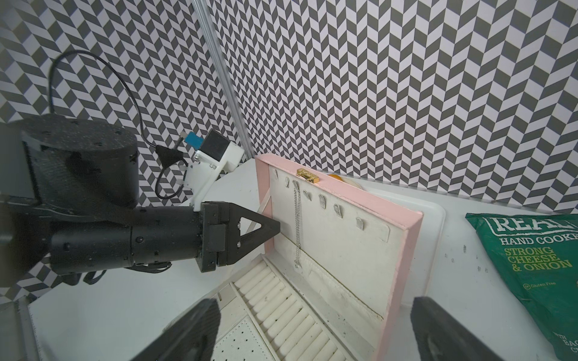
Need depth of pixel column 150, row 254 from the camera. approximately 0.201 m
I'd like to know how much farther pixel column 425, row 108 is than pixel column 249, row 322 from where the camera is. approximately 0.185 m
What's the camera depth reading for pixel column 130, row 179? approximately 0.177 m
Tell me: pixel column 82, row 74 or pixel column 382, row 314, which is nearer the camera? pixel column 382, row 314
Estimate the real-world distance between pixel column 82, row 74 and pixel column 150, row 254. approximately 0.575 m
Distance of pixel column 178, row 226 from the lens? approximately 0.215 m
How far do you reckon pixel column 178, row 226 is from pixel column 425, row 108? approximately 0.522 m
